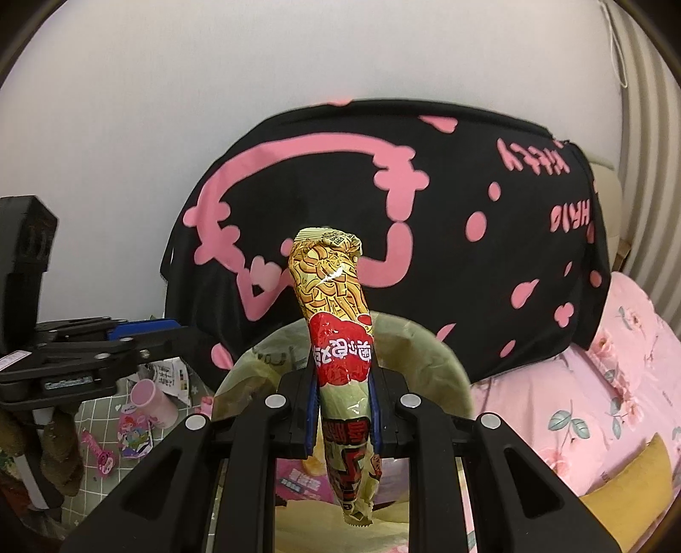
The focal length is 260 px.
Looking at this photo, what's the depth of the pink cup at (150, 397)? (Unit: cm) Leave out the unit.
Answer: 26.6
Looking at this photo, what's the depth of pixel (317, 236)? (Unit: cm) Leave out the unit.
Answer: 11.4
Looking at this photo, what's the depth of pixel (130, 247)? (Unit: cm) Leave out the unit.
Answer: 32.3
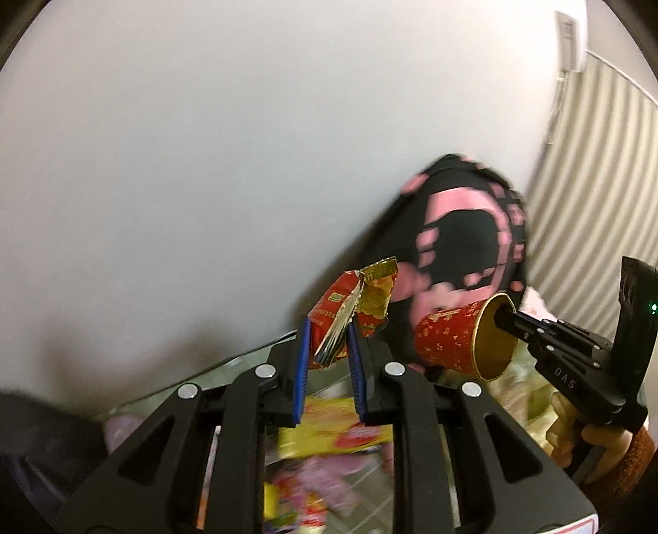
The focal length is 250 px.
Looking at this photo, what's the depth of pixel (181, 332)? (Unit: cm) Leave out the unit.
Answer: 21.0
Looking at this photo, what's the depth of the cup at (465, 341)? (Unit: cm) Leave out the unit.
Answer: 16.8
Looking at this photo, what's the depth of pixel (226, 409)? (Unit: cm) Leave out the unit.
Answer: 5.8
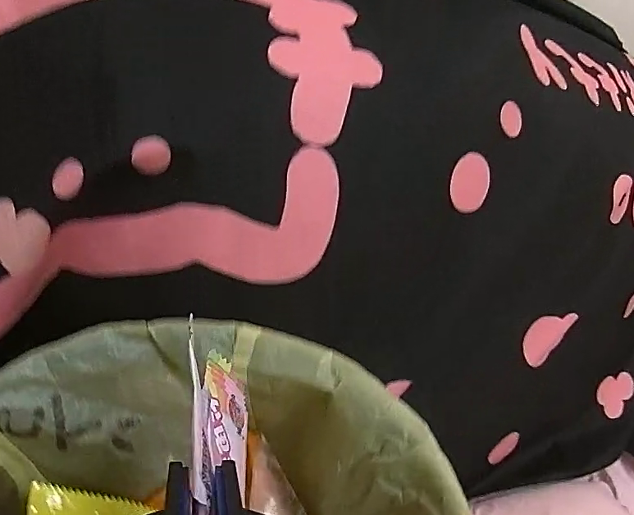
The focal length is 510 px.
Looking at this photo, what's the depth of the pale green bag at (368, 423)? (Unit: cm) Leave out the unit.
Answer: 17.9
Looking at this photo, what's the depth of pixel (522, 12)? (Unit: cm) Leave out the unit.
Answer: 42.9
Looking at this photo, what's the depth of pixel (52, 134)? (Unit: cm) Leave out the unit.
Answer: 23.7
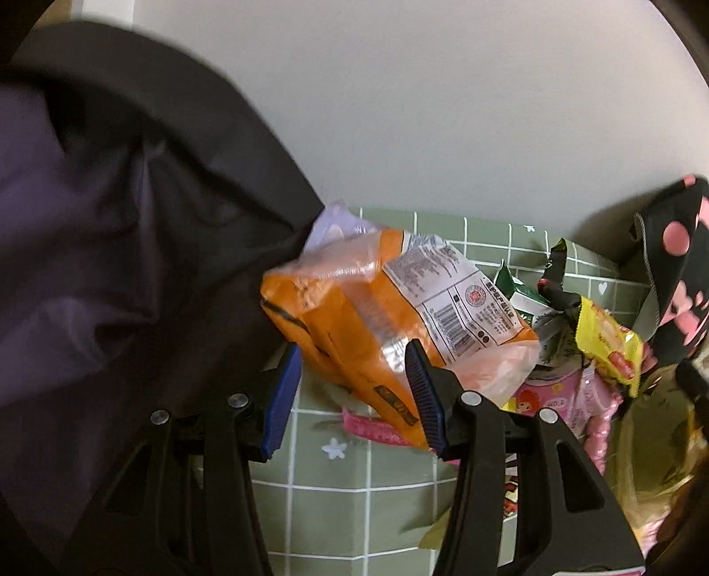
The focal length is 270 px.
Looking at this photo, what's the depth of pixel (238, 254)? (Unit: cm) Leave out the unit.
Answer: 19.1
Looking at this photo, what's the depth of the orange snack bag at (377, 310)? (Unit: cm) Leave out the unit.
Answer: 15.7
Looking at this photo, what's the depth of pixel (236, 185)? (Unit: cm) Leave out the unit.
Answer: 14.2
